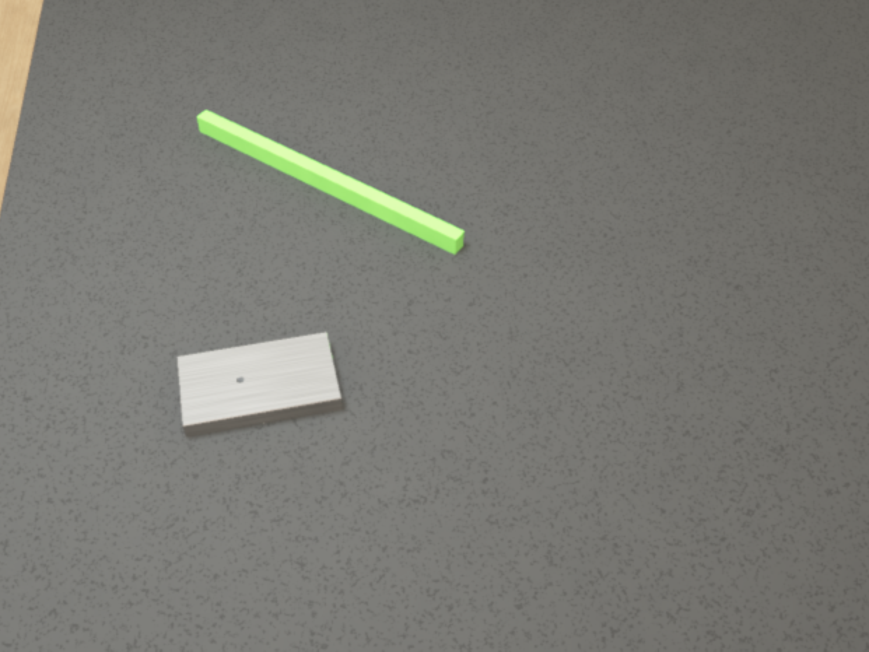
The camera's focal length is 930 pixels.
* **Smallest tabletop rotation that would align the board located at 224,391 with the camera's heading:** 74 deg
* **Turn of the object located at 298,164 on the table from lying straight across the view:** 34 deg
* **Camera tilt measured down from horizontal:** 49 deg
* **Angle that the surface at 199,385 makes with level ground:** 0 deg
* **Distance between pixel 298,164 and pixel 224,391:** 21 cm
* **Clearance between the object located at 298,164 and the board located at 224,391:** 12 cm
